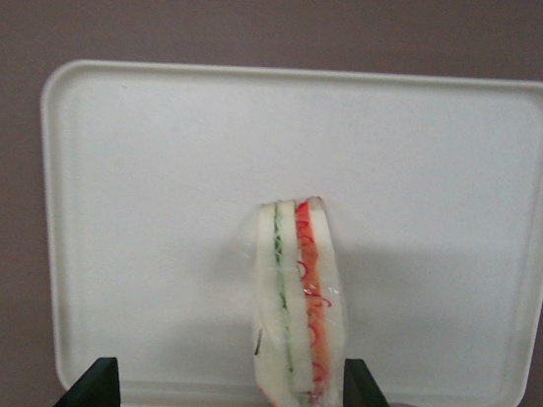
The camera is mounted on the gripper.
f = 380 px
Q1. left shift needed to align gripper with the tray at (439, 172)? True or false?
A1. False.

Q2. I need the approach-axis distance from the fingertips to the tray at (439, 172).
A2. 13.1 cm.

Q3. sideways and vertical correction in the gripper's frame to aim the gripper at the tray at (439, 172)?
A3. Right: 14.2 cm / up: 8.2 cm.

